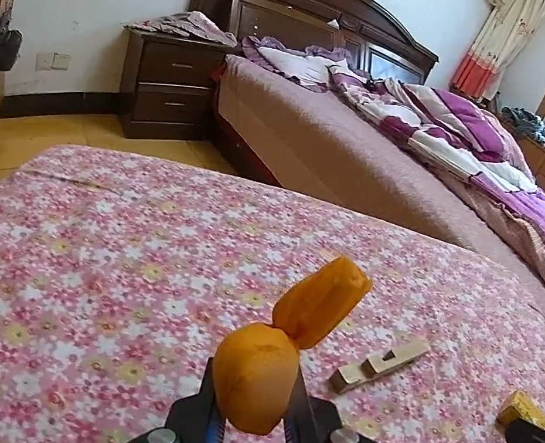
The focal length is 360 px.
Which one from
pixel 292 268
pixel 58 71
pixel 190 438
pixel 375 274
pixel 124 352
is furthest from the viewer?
pixel 58 71

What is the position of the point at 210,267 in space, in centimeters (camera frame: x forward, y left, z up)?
(21.7, 3.8, -2.8)

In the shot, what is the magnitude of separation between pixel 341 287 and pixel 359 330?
0.13m

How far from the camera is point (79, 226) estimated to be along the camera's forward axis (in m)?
0.21

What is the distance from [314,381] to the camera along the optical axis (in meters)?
0.17

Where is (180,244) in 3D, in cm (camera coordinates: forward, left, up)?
(22.4, 5.9, -1.4)

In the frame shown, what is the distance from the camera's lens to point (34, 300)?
151 mm

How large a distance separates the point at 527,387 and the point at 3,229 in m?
0.41

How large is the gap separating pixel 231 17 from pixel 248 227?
5.820 feet

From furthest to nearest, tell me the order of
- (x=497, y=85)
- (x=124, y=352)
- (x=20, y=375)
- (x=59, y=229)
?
(x=497, y=85)
(x=59, y=229)
(x=124, y=352)
(x=20, y=375)

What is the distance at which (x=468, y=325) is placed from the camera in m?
0.26

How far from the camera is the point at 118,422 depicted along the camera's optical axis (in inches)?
4.69

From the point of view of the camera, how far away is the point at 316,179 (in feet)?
3.76

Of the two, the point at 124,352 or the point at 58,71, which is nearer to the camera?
the point at 124,352

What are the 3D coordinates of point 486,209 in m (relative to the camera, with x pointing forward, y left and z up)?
(0.892, -0.601, 0.054)

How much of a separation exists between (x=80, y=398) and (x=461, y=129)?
177.1cm

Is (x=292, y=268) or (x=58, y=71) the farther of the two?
(x=58, y=71)

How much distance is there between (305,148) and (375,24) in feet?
5.50

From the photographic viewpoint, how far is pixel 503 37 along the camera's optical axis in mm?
2622

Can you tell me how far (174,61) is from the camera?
147.9 cm

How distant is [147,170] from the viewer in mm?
285

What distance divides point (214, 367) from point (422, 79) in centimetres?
321.4

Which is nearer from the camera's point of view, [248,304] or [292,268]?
[248,304]
